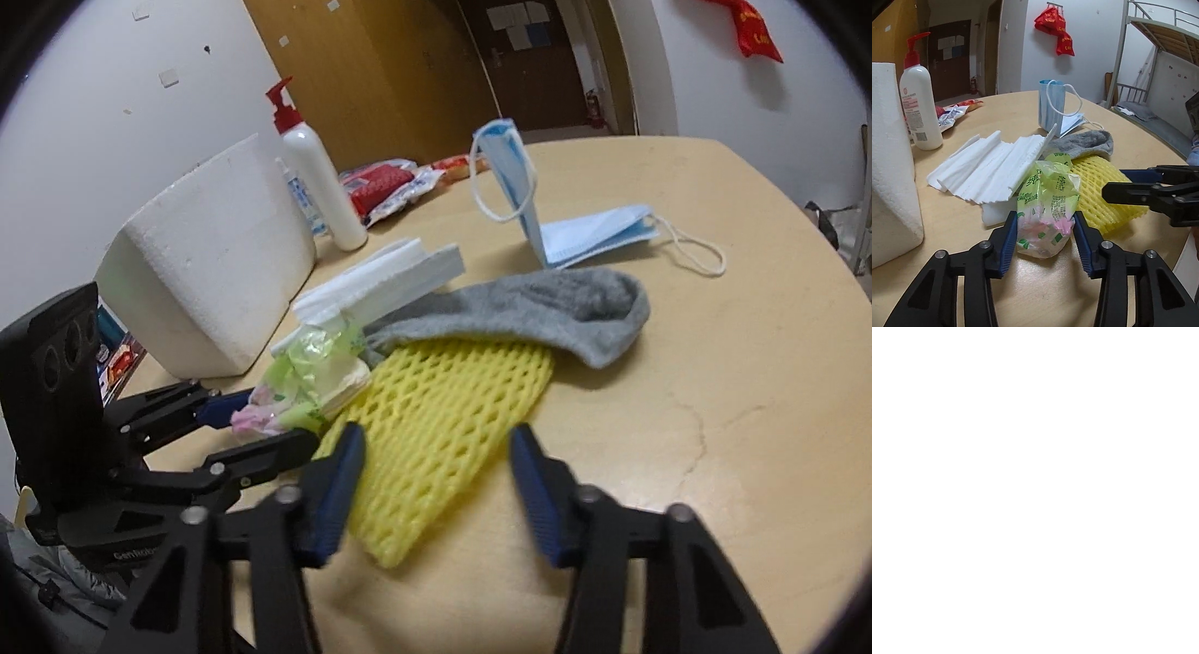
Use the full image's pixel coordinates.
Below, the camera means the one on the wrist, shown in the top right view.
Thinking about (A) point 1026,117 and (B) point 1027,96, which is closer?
(A) point 1026,117

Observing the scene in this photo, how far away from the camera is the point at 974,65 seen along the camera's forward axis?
3.069m

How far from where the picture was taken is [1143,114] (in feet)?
4.223

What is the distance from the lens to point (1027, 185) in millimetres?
114

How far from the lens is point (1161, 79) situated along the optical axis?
135.7cm

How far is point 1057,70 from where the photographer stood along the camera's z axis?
1.550m

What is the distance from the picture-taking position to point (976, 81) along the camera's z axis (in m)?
3.216

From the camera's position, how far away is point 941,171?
0.173 m

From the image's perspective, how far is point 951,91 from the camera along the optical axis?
317.5 cm

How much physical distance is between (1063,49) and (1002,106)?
1486mm

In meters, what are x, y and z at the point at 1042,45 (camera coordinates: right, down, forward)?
(0.049, -1.241, 1.273)

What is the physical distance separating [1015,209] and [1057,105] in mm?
165

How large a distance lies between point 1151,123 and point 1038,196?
68.69 inches

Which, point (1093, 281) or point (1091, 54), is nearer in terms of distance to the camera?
point (1093, 281)

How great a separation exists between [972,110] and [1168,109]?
2280 millimetres

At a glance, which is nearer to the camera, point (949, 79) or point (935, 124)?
point (935, 124)

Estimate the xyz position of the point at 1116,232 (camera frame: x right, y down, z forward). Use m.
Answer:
(0.080, 0.068, 0.129)

